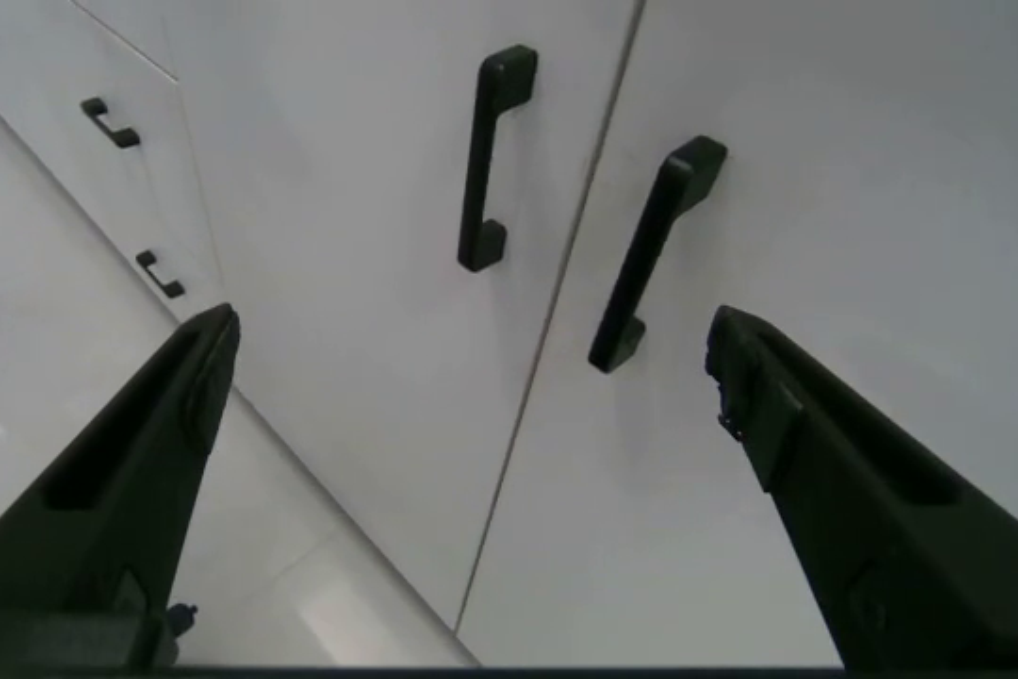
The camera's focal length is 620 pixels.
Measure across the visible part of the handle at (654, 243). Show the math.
Real size ≈ 9.3 cm
Endpoints: (597, 367), (705, 136)
Apparent size = √((705 − 597)² + (367 − 136)²) = 255 px
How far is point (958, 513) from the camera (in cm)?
7.2
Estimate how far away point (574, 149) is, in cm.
23.3
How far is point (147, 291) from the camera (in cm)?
105.4
